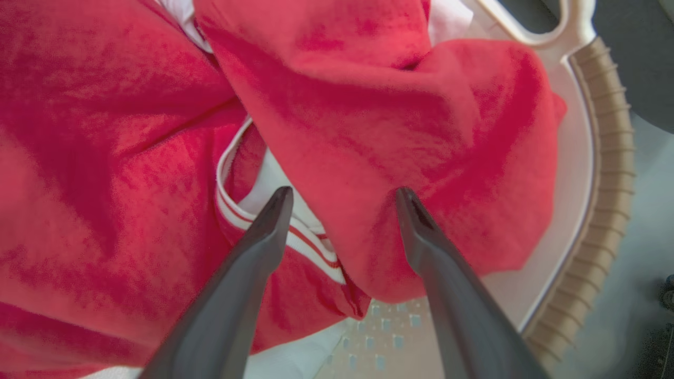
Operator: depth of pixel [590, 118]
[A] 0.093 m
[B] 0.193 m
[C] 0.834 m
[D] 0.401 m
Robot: [A]
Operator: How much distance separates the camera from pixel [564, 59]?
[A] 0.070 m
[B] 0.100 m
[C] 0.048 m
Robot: [B]
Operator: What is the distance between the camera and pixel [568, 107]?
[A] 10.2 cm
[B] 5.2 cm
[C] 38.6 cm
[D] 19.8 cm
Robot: [A]
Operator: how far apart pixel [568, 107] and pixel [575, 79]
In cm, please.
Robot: 1.1 cm
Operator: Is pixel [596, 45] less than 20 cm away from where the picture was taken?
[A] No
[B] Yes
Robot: [B]
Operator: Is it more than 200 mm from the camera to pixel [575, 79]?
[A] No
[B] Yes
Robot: [A]
